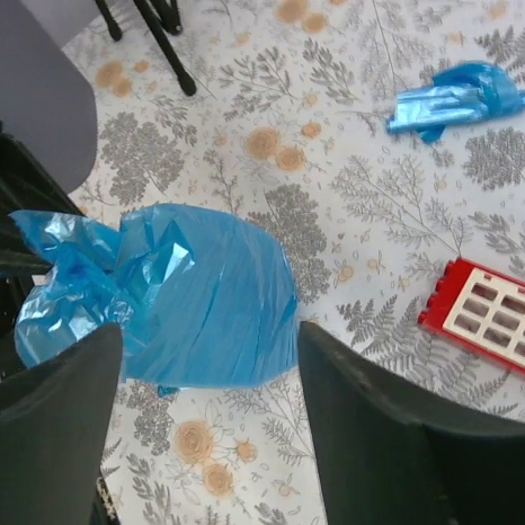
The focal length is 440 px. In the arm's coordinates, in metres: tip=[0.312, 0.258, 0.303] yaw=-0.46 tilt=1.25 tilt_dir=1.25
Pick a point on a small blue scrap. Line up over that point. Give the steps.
Small blue scrap: at (472, 92)
Where the gripper would land: (332, 396)
Gap right in the picture ≈ 0.153 m
Gap up in the picture ≈ 0.257 m
Picture right, in the arm's axes = (cos(yaw), sin(yaw)) = (cos(-0.46), sin(-0.46)) = (0.896, -0.444)
Picture up, in the arm's axes = (-sin(yaw), cos(yaw)) = (0.444, 0.896)
Move = gap right × picture right + gap up × picture up = 0.153 × (0.896, -0.444) + 0.257 × (0.444, 0.896) = (0.251, 0.162) m
Goal = tip + move = (0.312, 0.258) + (0.251, 0.162) = (0.563, 0.420) m
Distance to move = √(0.251² + 0.162²) = 0.299 m
Lined up already (within 0.02 m)? 0.299 ≥ 0.02, so no
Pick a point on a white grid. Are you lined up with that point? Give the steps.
White grid: at (504, 290)
Where the gripper would land: (332, 396)
Gap right in the picture ≈ 0.142 m
Gap up in the picture ≈ 0.071 m
Picture right, in the arm's axes = (cos(yaw), sin(yaw)) = (cos(-0.46), sin(-0.46)) = (0.896, -0.444)
Picture up, in the arm's axes = (-sin(yaw), cos(yaw)) = (0.444, 0.896)
Move = gap right × picture right + gap up × picture up = 0.142 × (0.896, -0.444) + 0.071 × (0.444, 0.896) = (0.159, 0.001) m
Goal = tip + move = (0.312, 0.258) + (0.159, 0.001) = (0.471, 0.259) m
Distance to move = √(0.159² + 0.001²) = 0.159 m
Lined up (within 0.02 m)? 0.159 ≥ 0.02, so no
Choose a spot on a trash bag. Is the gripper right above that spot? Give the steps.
Trash bag: at (196, 286)
Where the gripper would land: (332, 396)
Gap right in the picture ≈ -0.016 m
Gap up in the picture ≈ 0.026 m
Picture right, in the arm's axes = (cos(yaw), sin(yaw)) = (cos(-0.46), sin(-0.46)) = (0.896, -0.444)
Picture up, in the arm's axes = (-sin(yaw), cos(yaw)) = (0.444, 0.896)
Move = gap right × picture right + gap up × picture up = -0.016 × (0.896, -0.444) + 0.026 × (0.444, 0.896) = (-0.003, 0.030) m
Goal = tip + move = (0.312, 0.258) + (-0.003, 0.030) = (0.309, 0.288) m
Distance to move = √((-0.003)² + 0.030²) = 0.030 m
Lined up (within 0.02 m)? 0.030 ≥ 0.02, so no
